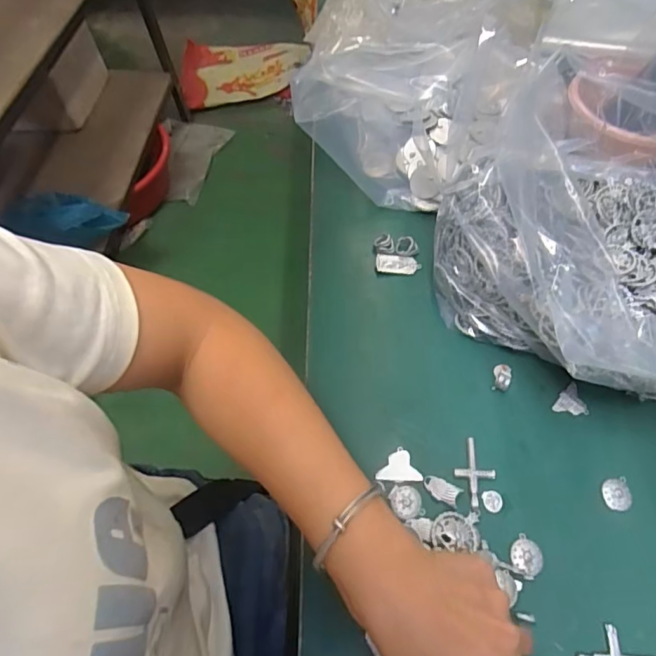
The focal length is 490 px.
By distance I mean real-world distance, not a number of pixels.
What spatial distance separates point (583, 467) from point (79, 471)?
14.18 inches

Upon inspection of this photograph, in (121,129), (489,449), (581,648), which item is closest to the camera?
(581,648)

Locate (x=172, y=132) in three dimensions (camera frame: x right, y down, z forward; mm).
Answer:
(-517, -674, 1670)

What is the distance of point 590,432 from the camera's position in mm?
410

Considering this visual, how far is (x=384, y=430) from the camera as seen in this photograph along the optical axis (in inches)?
16.70

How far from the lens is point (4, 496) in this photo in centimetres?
20.4

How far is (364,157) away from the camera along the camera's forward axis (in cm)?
56.6

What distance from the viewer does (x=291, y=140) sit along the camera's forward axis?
1.669 m

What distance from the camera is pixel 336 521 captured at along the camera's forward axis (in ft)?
1.007

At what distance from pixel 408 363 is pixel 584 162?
0.883 ft

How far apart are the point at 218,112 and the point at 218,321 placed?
1647 millimetres

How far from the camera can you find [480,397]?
0.434 m

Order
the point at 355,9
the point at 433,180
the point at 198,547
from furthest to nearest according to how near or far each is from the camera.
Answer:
the point at 355,9 > the point at 433,180 > the point at 198,547

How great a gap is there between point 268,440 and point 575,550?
247mm

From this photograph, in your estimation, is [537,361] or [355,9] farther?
[355,9]

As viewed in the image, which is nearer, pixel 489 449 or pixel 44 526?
pixel 44 526

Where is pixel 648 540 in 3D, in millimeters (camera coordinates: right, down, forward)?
(245, 160, 364)

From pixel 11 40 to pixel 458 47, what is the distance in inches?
34.01

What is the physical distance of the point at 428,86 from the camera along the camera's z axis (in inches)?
21.59

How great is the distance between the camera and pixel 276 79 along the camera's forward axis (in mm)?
1721

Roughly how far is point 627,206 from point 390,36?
0.341 meters

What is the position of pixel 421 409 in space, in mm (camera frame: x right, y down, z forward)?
(84, 68, 431)

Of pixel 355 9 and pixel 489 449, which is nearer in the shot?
pixel 489 449
